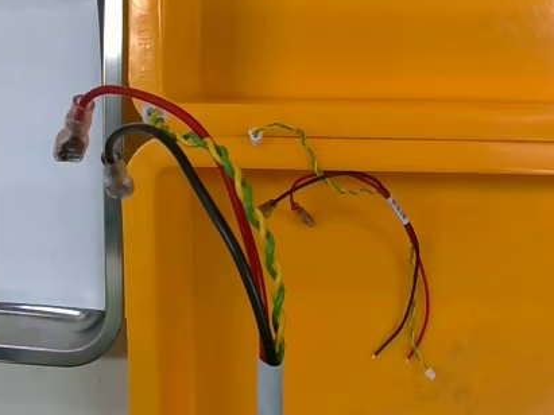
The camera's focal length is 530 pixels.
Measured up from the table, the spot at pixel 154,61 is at 67 mm.
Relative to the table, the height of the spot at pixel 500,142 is 63 mm.
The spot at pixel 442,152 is 64 mm above the table.
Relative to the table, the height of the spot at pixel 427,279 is 0 mm.
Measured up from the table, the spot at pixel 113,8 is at 27 mm.
